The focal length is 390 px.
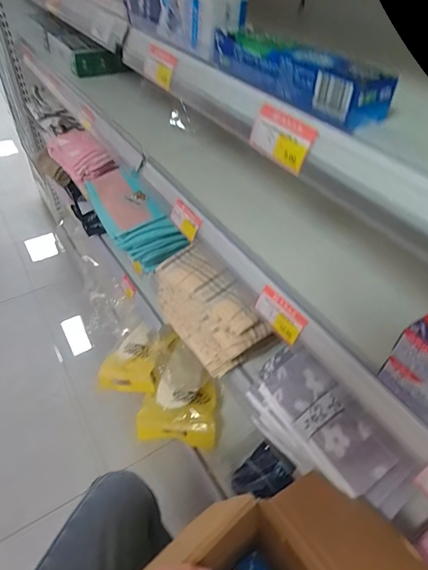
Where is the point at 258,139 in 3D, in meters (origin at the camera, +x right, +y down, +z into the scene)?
(0.040, -0.134, 0.356)

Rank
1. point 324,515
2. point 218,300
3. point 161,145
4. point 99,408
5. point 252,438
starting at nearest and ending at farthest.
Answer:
point 324,515, point 218,300, point 161,145, point 252,438, point 99,408

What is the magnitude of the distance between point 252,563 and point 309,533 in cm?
15.5

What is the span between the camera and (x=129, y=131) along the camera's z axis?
84.7 centimetres

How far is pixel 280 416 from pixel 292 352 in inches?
3.38

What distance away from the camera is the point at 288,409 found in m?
0.502

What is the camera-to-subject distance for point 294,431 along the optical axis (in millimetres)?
485

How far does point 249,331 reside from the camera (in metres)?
0.563

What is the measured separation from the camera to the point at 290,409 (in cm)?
50.1

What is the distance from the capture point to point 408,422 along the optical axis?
0.446 meters

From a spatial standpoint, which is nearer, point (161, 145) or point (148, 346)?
point (161, 145)

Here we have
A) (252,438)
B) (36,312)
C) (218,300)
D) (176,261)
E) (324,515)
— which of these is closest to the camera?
(324,515)

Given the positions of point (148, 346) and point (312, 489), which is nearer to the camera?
point (312, 489)

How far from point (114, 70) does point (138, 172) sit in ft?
1.572

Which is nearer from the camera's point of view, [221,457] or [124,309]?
[221,457]

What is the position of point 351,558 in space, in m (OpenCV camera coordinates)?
(0.139, 0.275, 0.405)

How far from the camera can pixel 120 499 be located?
1.883 feet

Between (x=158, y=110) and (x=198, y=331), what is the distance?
0.510 metres

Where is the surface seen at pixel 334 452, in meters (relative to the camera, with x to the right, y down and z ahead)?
(0.138, 0.191, 0.456)

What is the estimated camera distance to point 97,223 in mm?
1193

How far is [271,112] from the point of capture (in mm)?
341

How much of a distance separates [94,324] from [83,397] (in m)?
0.223

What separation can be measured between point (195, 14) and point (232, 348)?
16.13 inches
